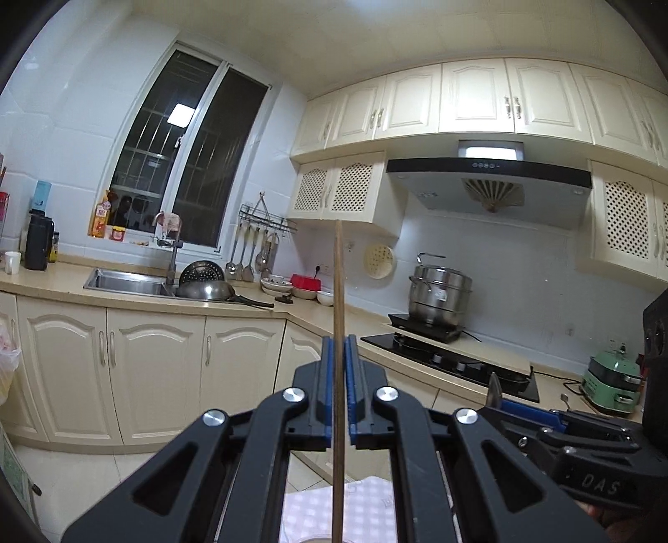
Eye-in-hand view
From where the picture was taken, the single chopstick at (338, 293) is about 5.5 inches away.
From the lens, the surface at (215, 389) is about 40.6 inches away.
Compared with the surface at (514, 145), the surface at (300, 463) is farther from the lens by 13.0 inches.
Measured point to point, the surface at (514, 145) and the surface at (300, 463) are 73.1 inches apart.
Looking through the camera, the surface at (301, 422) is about 2.8 inches away.
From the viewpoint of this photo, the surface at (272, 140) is 62.7 inches away.
